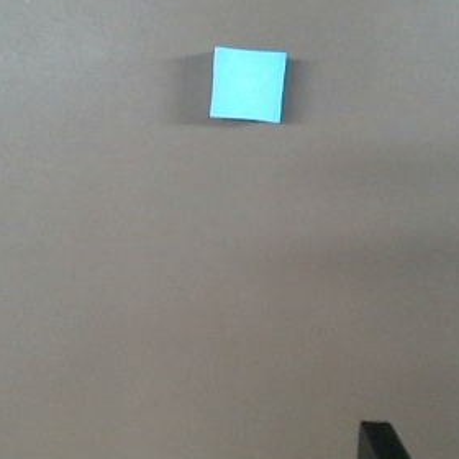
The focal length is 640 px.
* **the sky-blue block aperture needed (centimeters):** 5.9
